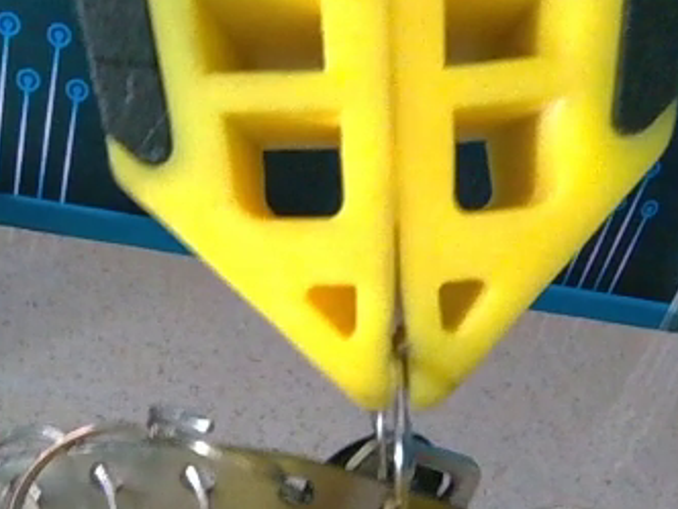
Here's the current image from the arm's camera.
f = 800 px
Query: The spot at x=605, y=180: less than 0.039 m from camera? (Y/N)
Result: N.
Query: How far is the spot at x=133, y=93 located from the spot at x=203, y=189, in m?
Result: 0.010 m.
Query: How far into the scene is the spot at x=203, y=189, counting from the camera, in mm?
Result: 73 mm.
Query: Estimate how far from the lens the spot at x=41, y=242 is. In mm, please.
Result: 579 mm.
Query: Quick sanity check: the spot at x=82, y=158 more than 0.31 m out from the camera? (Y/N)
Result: Y.
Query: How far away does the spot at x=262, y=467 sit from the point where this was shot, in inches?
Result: 3.6 in.
